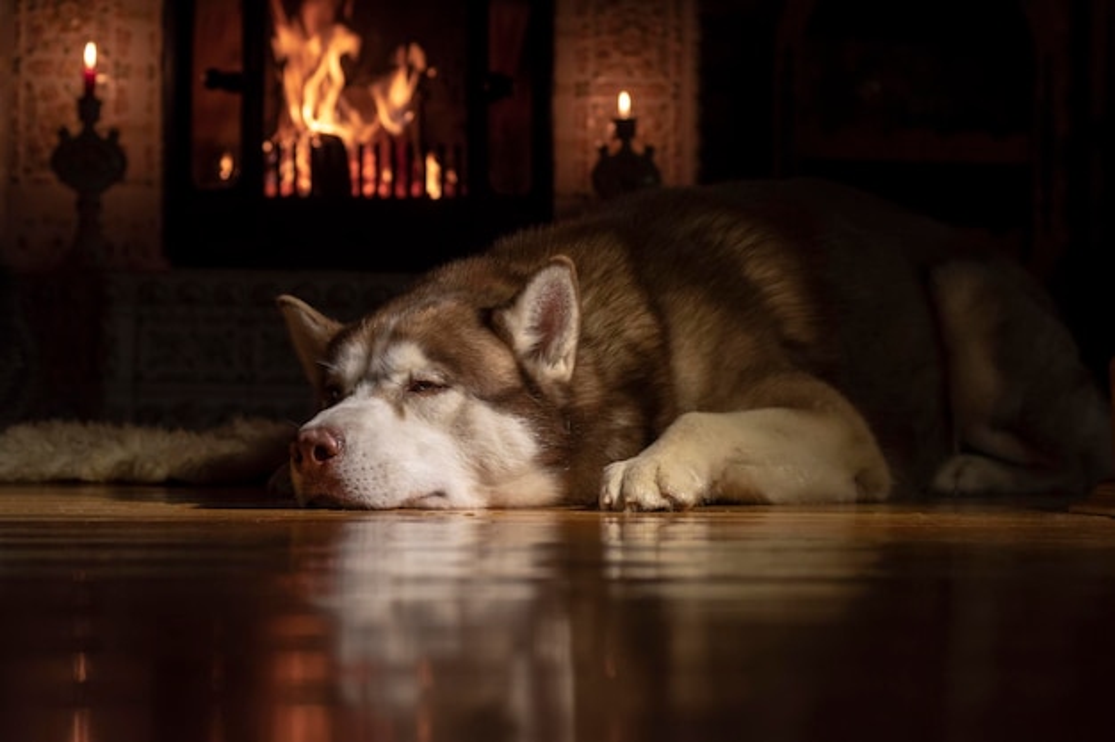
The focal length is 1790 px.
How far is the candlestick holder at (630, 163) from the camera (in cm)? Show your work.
Opposite edges: (616, 118), (616, 197)
True span ≈ 24.5 cm
Apparent span = 197 - 118 = 79 px
Distance from the camera = focal length * true span / apparent span = 1790 * 24.5 / 79 = 555.1 cm
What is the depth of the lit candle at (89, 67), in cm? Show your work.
Opposite edges: (90, 41), (90, 95)
True span ≈ 15.2 cm
Apparent span = 95 - 41 = 54 px
Distance from the camera = focal length * true span / apparent span = 1790 * 15.2 / 54 = 503.9 cm
